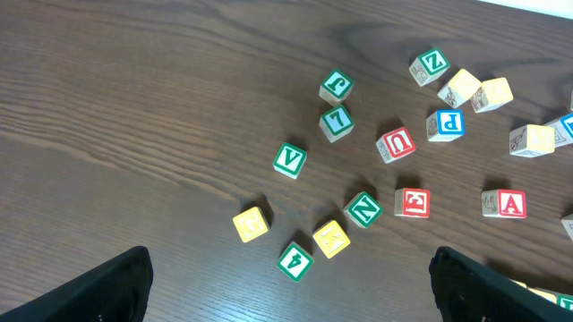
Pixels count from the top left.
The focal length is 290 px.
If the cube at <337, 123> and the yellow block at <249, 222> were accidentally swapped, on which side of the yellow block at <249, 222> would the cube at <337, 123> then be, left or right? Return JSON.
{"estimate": "left"}
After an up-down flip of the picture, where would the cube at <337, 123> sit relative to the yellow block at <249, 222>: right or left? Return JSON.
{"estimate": "right"}
